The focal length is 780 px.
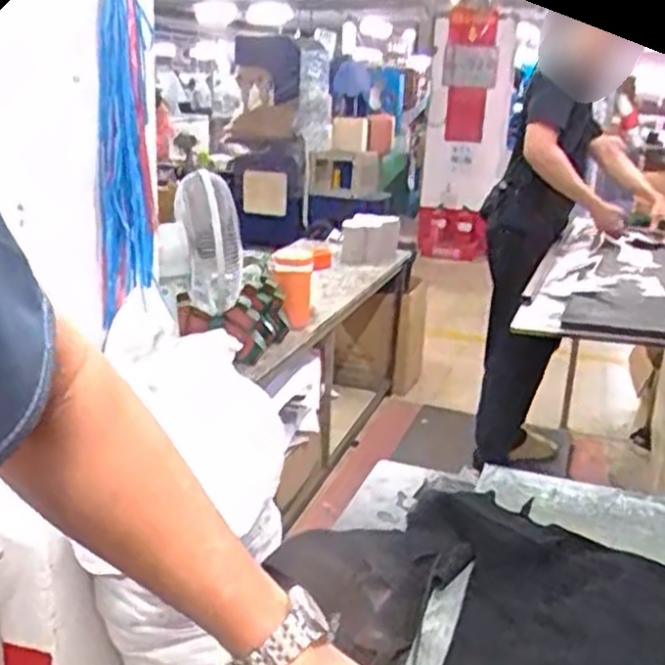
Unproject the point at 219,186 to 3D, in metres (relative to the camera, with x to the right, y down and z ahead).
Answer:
(-0.273, -0.353, 1.888)

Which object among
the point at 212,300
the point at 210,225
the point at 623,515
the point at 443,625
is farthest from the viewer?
the point at 212,300

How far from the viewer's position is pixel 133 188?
1.506 m

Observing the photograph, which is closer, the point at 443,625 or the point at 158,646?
the point at 443,625

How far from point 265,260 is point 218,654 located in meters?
1.393

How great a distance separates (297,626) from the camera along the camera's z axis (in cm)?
50.4

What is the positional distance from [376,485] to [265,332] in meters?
1.339

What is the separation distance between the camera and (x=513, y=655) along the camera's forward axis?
0.676 metres

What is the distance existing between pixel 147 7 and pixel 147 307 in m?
0.590

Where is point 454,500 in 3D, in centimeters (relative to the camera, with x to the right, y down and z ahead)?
(13.4, 18.4, 86.2)

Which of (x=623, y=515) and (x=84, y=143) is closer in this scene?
(x=623, y=515)

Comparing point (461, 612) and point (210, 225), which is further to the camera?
point (210, 225)

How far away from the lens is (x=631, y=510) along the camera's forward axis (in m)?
0.916

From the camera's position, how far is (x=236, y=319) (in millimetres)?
2154

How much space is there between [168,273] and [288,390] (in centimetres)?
77.3

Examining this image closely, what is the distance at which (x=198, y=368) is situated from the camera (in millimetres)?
1695

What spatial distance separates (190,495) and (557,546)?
1.563ft

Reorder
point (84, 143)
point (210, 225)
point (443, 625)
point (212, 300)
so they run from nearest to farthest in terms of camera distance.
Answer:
1. point (443, 625)
2. point (84, 143)
3. point (210, 225)
4. point (212, 300)

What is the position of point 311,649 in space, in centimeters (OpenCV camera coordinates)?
(-1.4, 20.3, 50.2)

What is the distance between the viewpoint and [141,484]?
46.9 centimetres

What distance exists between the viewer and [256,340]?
7.204 feet

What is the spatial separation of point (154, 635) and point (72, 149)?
961 millimetres

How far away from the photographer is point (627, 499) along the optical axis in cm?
93.0
